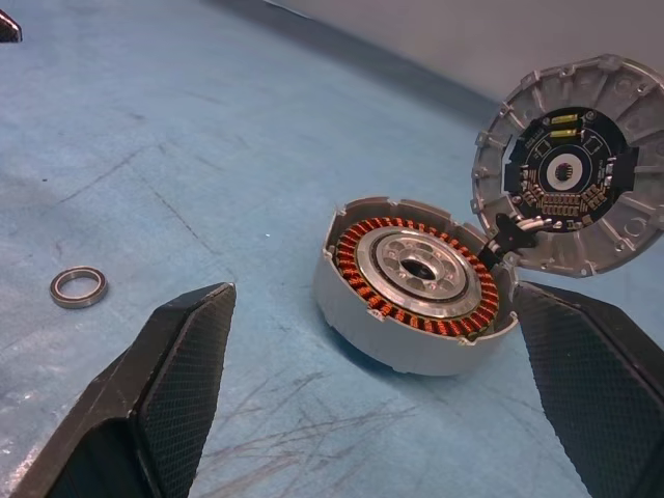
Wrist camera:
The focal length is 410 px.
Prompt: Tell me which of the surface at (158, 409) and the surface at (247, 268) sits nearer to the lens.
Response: the surface at (158, 409)

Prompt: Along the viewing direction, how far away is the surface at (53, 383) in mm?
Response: approx. 142 millimetres

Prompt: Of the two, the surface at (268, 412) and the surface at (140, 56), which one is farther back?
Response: the surface at (140, 56)

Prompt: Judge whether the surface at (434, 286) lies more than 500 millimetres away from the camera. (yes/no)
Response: no

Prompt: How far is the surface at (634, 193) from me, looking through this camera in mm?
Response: approx. 161 millimetres

